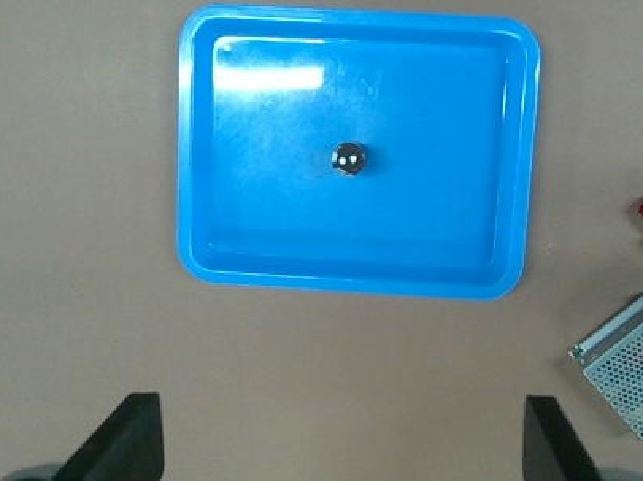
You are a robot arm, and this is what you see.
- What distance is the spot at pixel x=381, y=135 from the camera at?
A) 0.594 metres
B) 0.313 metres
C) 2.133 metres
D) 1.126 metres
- A
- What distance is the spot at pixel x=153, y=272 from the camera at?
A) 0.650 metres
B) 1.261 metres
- A
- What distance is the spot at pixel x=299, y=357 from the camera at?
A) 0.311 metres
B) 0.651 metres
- B
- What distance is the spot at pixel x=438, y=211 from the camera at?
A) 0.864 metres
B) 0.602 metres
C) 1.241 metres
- B
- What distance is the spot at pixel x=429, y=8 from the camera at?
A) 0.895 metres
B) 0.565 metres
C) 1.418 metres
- B
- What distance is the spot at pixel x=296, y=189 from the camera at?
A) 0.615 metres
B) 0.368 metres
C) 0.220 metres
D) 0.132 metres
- A
